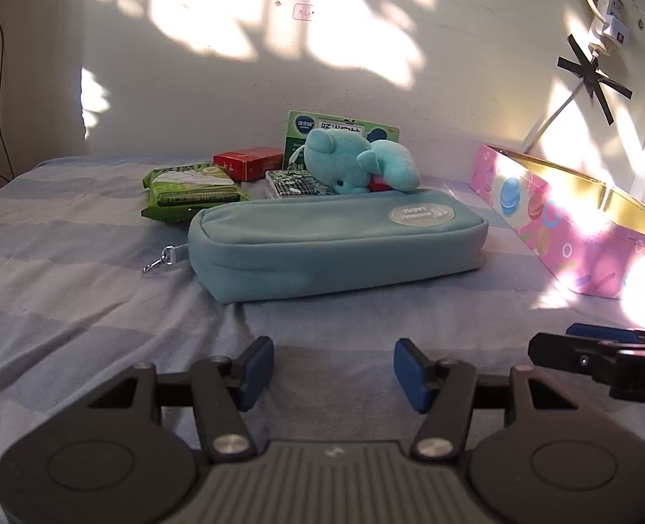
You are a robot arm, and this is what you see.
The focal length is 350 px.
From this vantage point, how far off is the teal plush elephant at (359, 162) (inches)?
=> 11.2
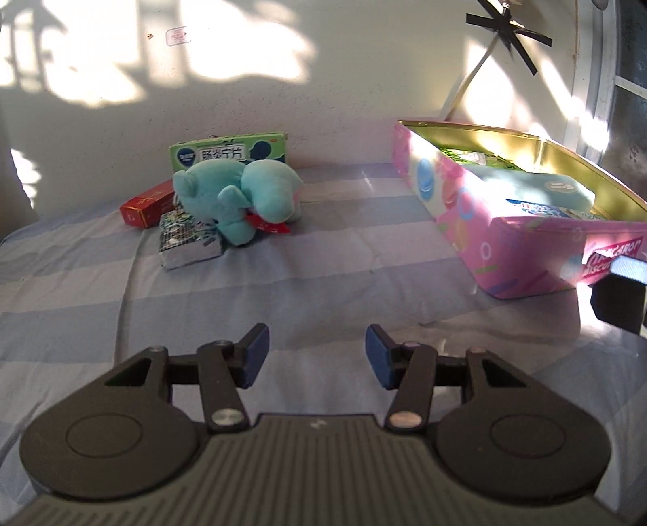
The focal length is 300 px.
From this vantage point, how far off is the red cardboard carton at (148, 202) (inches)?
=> 12.0
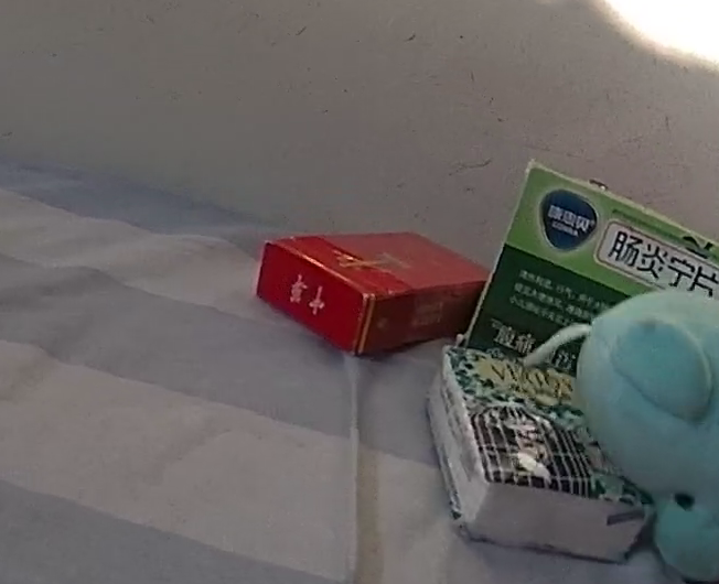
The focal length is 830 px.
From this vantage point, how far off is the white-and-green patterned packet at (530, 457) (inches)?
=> 8.8
